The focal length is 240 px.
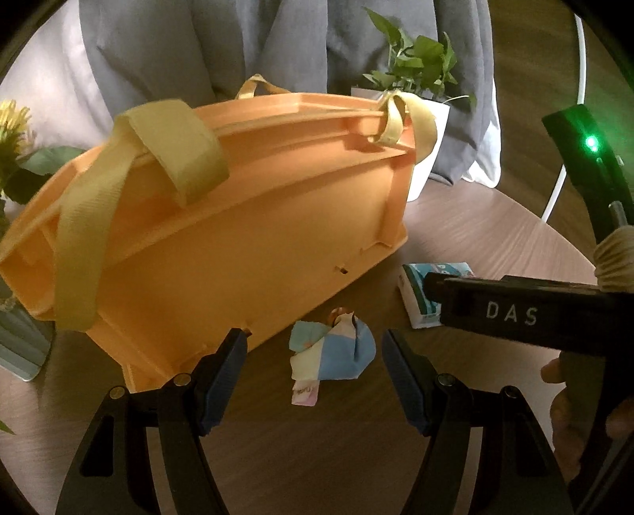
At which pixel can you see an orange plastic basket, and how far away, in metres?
[222,222], 0.101 metres

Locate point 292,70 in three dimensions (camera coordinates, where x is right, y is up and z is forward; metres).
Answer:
(-0.028, 0.256, 0.236)

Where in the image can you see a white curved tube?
(582,66)

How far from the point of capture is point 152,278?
0.293 feet

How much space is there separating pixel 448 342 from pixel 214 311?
17.3 cm

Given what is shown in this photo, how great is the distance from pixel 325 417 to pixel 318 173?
5.58 inches

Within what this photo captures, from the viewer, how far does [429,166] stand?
0.300m

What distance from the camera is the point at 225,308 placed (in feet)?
0.455

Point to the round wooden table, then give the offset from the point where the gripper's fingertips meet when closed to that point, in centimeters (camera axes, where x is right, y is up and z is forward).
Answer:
[495, 237], offset (26.2, 8.0, 14.9)

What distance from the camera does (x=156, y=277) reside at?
9.1cm

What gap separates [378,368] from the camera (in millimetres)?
156

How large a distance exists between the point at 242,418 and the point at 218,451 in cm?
2.8

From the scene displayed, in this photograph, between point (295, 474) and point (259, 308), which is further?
point (259, 308)

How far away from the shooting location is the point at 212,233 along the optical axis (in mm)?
101

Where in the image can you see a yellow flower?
[14,130]

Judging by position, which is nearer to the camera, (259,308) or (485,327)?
(485,327)

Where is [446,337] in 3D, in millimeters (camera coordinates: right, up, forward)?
(108, -55, 172)

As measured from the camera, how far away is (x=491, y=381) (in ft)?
0.459

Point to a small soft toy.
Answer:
(333,350)

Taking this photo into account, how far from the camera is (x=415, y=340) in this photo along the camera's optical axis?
17.2 cm

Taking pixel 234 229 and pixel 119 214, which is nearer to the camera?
pixel 119 214

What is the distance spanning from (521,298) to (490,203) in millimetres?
419
